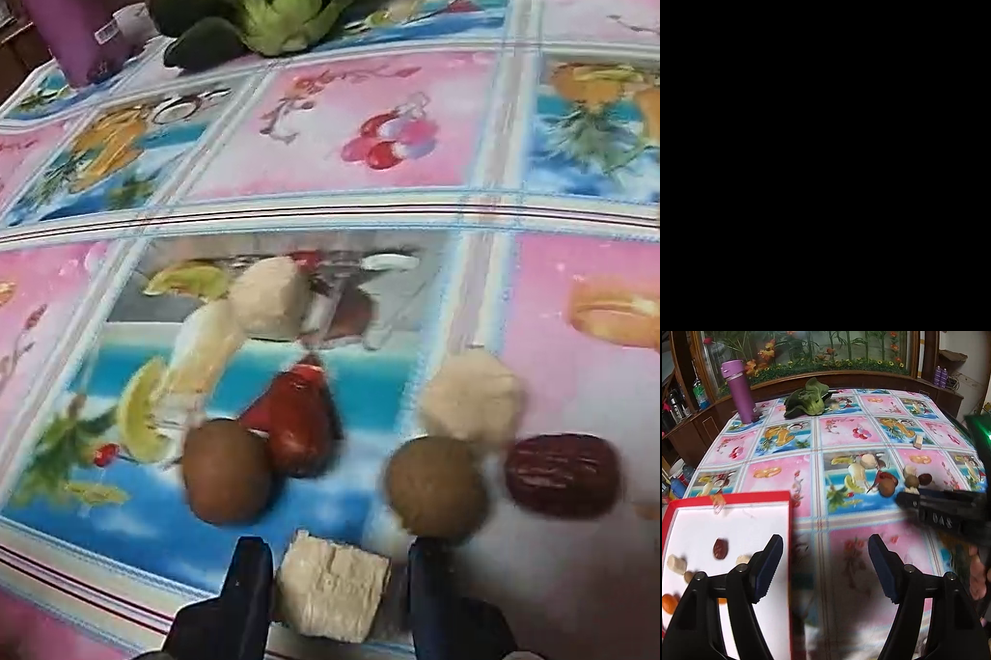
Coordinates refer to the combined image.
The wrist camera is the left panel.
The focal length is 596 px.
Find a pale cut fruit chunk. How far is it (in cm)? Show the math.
Location: (332, 585)
Opposite edges: (278, 574), (379, 608)
Size in the image = sqrt((379 - 278)^2 + (608 - 574)^2) = 107 px
Real size: about 2.0 cm
Distance from the camera = focal length * real size / size in the image = 596 * 2.0 / 107 = 11.1 cm
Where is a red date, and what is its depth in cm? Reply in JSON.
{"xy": [562, 473], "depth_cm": 11.6}
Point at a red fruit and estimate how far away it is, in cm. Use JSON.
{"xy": [292, 412], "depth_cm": 14.3}
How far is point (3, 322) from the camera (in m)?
0.232
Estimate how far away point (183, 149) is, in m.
0.272
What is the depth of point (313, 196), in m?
0.216
